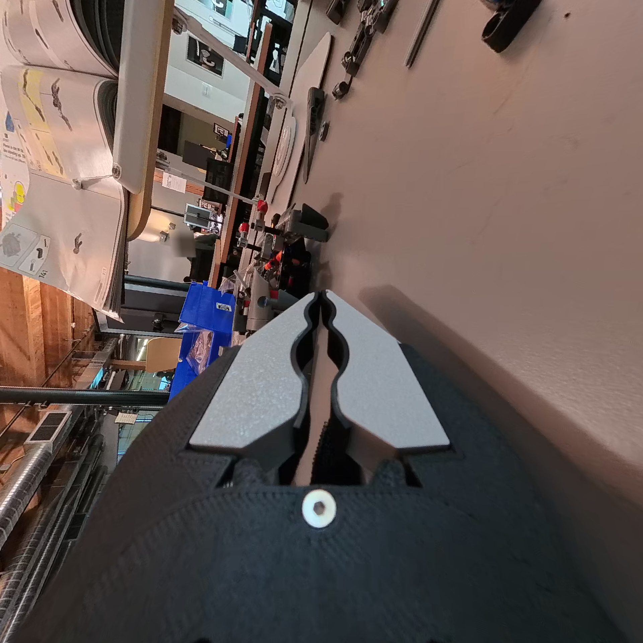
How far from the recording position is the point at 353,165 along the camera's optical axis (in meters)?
0.187

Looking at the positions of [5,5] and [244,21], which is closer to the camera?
[5,5]

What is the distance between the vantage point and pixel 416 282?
0.115 meters

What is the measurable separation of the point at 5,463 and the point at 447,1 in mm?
6778

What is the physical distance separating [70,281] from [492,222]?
0.462m

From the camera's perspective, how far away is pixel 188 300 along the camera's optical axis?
0.513 meters

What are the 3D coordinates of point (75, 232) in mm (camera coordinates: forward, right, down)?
(339, -309, -112)

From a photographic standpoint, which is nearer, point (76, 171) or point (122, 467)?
point (122, 467)

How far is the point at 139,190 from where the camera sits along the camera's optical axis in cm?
29.8

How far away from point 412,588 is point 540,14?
0.503 ft

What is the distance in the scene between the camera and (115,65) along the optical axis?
0.845 feet

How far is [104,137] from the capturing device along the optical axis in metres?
0.272

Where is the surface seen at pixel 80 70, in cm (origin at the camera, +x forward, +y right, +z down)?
(27.5, -24.5, -25.6)

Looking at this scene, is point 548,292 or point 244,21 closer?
point 548,292

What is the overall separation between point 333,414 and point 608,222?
80 millimetres

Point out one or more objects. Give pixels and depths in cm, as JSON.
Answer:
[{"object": "table", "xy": [487, 174], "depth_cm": 9.3}, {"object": "part-built model", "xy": [285, 250], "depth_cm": 21.9}, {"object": "open booklet", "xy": [62, 174], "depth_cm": 33.2}]

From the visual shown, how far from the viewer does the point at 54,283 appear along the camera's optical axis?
0.355m

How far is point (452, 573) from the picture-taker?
4.2cm
